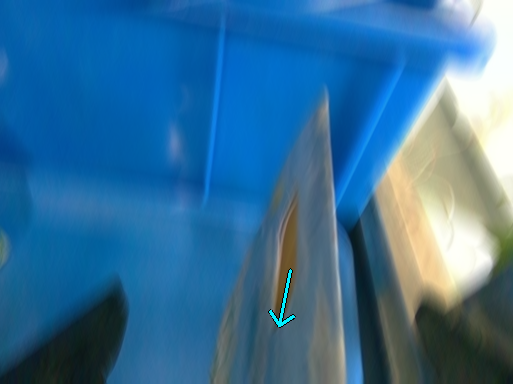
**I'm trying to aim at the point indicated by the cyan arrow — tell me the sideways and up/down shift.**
Right: 0.2 cm, then down: 0.1 cm.

